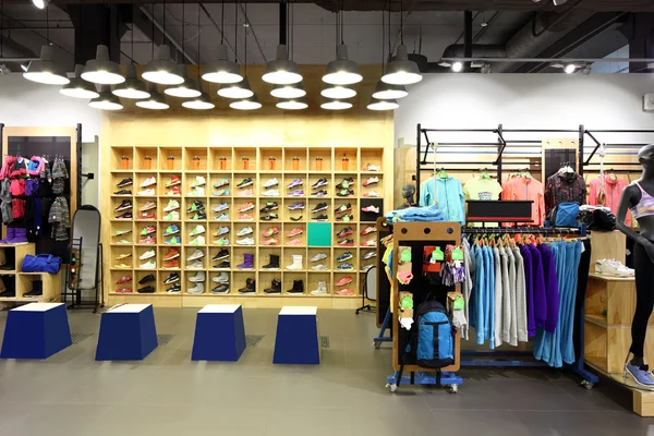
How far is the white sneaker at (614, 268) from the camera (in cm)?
351.0
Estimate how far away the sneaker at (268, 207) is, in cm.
681.6
